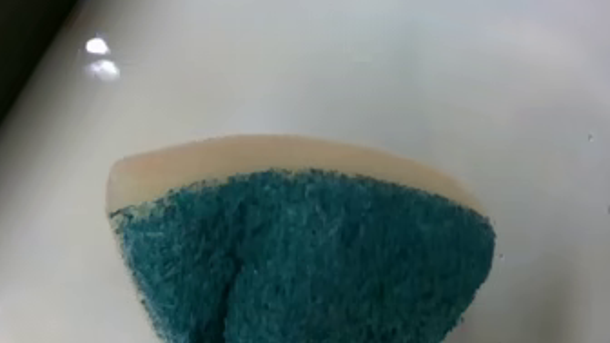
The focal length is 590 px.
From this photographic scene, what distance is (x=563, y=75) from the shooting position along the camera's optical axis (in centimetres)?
15.5

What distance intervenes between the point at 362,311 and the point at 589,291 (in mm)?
97

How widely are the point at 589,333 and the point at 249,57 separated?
0.386 feet

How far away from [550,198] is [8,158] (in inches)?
5.49

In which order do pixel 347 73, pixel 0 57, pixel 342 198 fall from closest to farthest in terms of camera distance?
1. pixel 342 198
2. pixel 0 57
3. pixel 347 73

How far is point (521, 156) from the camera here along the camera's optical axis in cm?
15.5

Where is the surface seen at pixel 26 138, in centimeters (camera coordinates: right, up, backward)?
(-6.9, 0.8, -14.6)

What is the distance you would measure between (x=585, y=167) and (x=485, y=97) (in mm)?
33

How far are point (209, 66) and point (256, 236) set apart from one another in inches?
2.77

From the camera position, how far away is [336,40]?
150 millimetres

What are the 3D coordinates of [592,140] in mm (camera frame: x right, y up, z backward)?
(75, 8, -156)

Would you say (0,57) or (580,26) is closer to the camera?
(0,57)

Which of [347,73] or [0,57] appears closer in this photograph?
[0,57]

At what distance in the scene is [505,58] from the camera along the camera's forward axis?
0.503ft

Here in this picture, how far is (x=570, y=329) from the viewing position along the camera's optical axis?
0.159 metres

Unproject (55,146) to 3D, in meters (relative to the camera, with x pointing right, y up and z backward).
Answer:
(-0.062, 0.006, -0.147)

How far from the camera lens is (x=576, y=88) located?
0.155 meters

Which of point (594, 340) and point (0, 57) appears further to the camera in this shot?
point (594, 340)

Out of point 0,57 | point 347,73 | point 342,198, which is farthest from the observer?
point 347,73

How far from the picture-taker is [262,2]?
148mm

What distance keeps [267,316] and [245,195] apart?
0.019m

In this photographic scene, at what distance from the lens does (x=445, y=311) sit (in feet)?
0.320

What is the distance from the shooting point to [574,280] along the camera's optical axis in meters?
0.158
